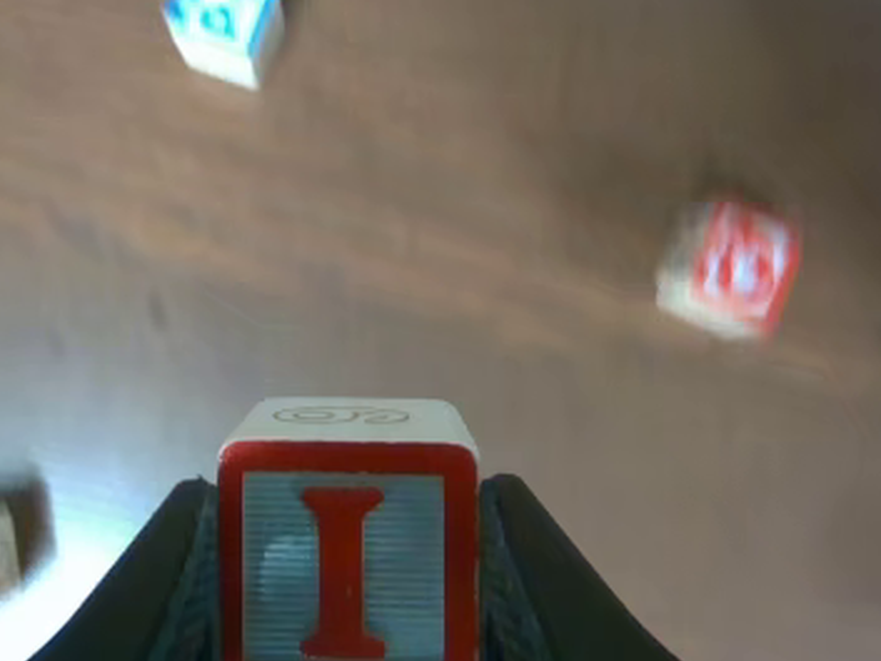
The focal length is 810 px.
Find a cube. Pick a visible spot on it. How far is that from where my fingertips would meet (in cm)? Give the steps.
Where the fingertips would meet: pixel (335, 545), depth ~ 9.5 cm
Cube: pixel (348, 472), depth ~ 7.9 cm
Forward = object depth - fingertip depth = 7.9 - 9.5 = -1.6 cm
Right of the fingertips ~ 0.1 cm
Down from the fingertips ~ -1.3 cm
Distance = sqrt(forward**2 + right**2 + down**2) = sqrt((-1.6)**2 + 0.1**2 + (-1.3)**2) = 2.1 cm
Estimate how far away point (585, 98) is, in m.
0.30
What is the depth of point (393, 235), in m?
0.29
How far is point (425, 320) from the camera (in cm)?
29.0
